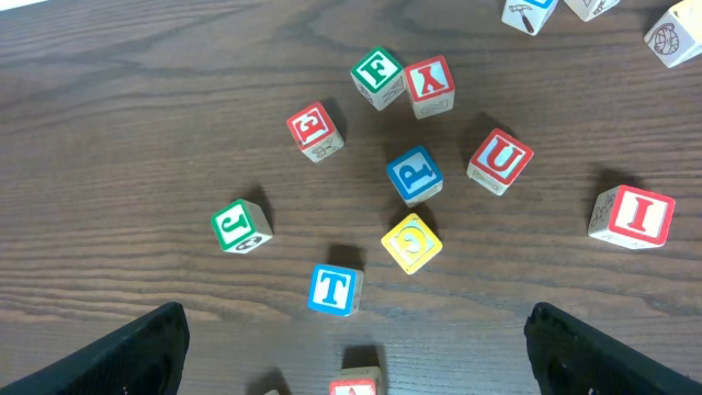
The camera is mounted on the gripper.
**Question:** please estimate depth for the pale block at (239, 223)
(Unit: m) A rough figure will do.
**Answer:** 0.26 m

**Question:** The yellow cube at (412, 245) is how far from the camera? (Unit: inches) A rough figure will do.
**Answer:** 9 in

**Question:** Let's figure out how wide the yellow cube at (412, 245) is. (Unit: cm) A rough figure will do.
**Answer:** 3 cm

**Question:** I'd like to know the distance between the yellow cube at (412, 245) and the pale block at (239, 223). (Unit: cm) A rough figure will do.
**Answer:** 13 cm

